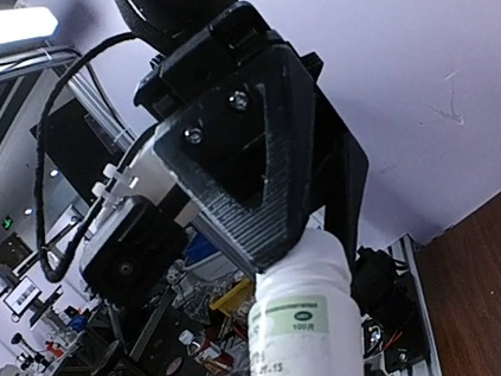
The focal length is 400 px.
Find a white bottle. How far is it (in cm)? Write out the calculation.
Location: (304, 323)
Opposite edges: (249, 336), (361, 329)
Size in the image = sqrt((361 - 249)**2 + (336 - 329)**2) = 112 px
Real size ~ 2.6 cm
Depth = focal length * real size / size in the image = 400 * 2.6 / 112 = 9.3 cm
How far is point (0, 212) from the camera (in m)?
4.376
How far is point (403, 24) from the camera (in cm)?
63.4
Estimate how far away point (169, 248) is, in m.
0.183
